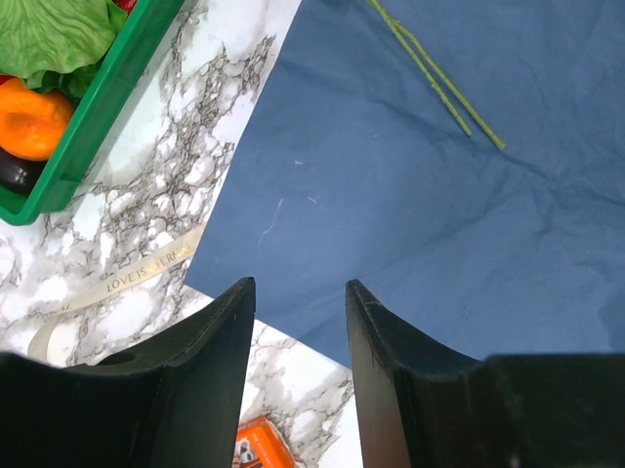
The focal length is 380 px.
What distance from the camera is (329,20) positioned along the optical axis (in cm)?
39.9

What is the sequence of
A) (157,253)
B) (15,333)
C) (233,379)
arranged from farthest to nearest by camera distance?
(15,333)
(157,253)
(233,379)

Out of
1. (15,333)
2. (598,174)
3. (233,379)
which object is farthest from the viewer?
(15,333)

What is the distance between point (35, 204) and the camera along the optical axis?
0.384 meters

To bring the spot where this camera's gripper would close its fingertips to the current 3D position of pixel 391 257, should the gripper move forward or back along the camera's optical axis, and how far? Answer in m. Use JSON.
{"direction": "forward", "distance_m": 0.255}

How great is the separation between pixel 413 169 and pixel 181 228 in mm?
263

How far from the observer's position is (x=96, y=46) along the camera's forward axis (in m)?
0.355

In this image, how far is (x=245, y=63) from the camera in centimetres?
41.3

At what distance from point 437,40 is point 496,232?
0.206 m

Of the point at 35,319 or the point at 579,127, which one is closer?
the point at 579,127

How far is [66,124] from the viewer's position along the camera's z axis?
1.290 feet

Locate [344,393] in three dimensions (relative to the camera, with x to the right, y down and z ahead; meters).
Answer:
(0.032, 0.171, 0.420)

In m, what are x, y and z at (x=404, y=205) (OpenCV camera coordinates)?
(0.094, -0.035, 0.399)

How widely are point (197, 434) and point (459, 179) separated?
0.373 meters

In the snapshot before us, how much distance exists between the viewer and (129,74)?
1.332 ft

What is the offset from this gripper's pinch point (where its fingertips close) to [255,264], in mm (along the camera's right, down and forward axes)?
(-59, 10, 274)

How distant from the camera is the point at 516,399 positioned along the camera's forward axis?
0.105 feet

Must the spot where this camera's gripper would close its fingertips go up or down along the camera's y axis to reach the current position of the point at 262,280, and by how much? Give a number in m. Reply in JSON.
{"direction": "down", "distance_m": 0.027}

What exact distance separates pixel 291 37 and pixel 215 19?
0.290ft

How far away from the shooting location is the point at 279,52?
1.337 ft

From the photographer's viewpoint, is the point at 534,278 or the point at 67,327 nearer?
the point at 534,278

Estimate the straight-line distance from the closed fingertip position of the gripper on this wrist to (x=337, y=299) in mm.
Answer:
270

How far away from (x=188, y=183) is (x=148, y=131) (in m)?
0.076

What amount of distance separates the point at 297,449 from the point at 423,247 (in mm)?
268

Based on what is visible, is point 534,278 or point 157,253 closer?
point 534,278

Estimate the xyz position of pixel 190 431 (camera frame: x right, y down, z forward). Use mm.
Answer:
(-23, 36, 71)

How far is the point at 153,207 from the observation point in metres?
0.434
